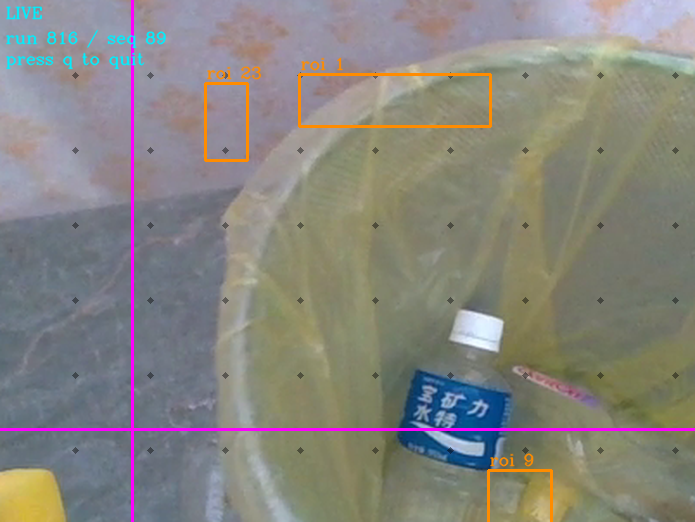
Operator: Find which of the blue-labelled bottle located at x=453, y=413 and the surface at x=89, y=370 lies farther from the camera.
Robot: the surface at x=89, y=370
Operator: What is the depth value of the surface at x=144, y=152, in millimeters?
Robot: 605 mm
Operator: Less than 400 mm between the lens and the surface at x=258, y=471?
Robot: yes
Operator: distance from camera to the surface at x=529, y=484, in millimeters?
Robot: 438 mm
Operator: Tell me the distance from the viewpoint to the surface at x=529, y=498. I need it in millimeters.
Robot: 437 mm
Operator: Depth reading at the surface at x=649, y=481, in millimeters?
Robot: 384 mm
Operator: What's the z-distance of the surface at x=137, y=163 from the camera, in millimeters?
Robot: 613 mm
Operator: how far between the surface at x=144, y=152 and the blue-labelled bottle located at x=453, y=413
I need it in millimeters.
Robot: 370 mm
